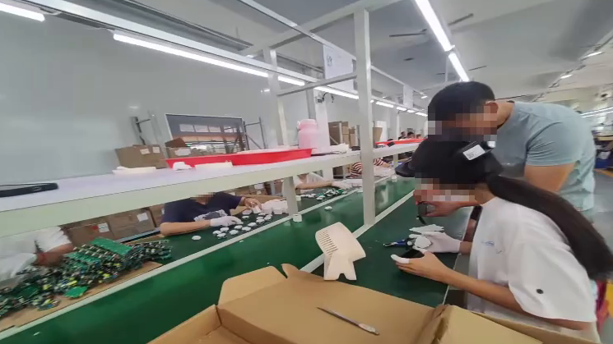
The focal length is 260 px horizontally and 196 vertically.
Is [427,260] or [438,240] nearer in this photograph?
[427,260]

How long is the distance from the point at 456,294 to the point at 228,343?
79.6cm

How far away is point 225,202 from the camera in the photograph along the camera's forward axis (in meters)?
1.643

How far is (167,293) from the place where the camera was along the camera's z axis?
0.968m

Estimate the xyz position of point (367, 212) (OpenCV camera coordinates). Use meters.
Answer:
(0.282, 0.250, 1.212)

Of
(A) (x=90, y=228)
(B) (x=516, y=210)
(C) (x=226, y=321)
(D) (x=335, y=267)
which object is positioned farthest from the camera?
(A) (x=90, y=228)

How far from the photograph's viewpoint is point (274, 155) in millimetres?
735

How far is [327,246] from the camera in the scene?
69.6 cm

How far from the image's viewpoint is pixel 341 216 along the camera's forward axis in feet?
21.957

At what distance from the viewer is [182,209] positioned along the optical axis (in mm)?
1386

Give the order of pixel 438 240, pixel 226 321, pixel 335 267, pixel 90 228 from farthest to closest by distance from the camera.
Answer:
1. pixel 90 228
2. pixel 438 240
3. pixel 335 267
4. pixel 226 321

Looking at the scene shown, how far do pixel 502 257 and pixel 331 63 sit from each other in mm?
1217

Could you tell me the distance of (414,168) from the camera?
82.0 centimetres

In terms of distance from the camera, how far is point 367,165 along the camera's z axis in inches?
45.93

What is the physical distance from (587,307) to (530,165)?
1.962 ft

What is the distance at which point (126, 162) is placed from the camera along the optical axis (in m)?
3.055

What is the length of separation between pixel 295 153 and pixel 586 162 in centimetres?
103.0

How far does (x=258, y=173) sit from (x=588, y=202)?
49.31 inches

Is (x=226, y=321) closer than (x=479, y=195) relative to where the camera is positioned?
Yes

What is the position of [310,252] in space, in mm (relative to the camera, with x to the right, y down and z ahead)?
(19, 598, 1404)

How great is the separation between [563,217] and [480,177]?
20.6 centimetres

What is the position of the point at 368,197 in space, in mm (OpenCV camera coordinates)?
(278, 157, 1194)
